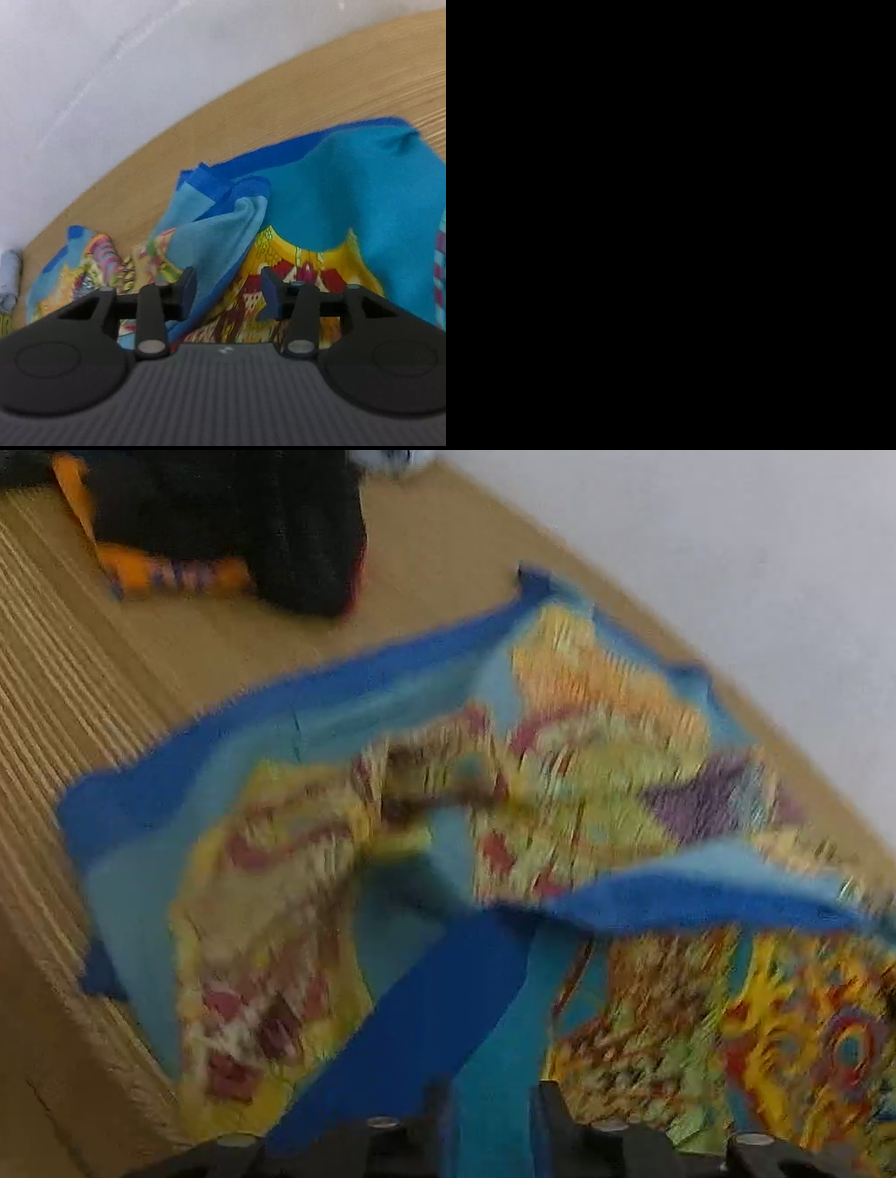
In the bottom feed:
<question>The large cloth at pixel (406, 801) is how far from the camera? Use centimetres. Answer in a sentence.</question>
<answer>The camera sees the large cloth at pixel (406, 801) at a depth of 31 centimetres.</answer>
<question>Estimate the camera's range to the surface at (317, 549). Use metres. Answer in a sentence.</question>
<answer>The surface at (317, 549) appears at a camera distance of 0.42 metres.</answer>
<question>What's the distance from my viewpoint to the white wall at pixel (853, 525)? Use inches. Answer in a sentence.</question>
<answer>The white wall at pixel (853, 525) appears at a camera distance of 25 inches.</answer>
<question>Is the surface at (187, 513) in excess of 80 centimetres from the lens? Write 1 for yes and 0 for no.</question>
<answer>0</answer>
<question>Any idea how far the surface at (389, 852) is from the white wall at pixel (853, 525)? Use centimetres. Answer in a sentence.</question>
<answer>The actual distance between the surface at (389, 852) and the white wall at pixel (853, 525) is close to 71 centimetres.</answer>
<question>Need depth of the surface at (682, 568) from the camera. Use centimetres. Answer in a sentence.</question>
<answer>The camera is separated from the surface at (682, 568) by 79 centimetres.</answer>
